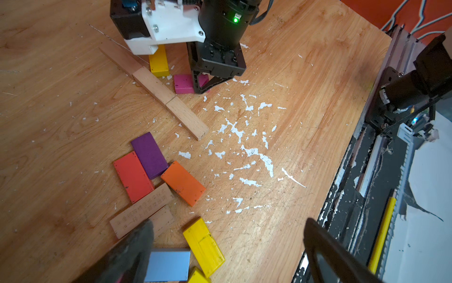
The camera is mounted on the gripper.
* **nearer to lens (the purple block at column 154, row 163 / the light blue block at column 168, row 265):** light blue block
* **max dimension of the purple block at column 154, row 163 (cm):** 6.2
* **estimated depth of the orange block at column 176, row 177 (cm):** 22.6
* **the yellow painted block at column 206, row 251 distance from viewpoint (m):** 0.204
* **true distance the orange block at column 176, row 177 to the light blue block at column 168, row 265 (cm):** 9.9
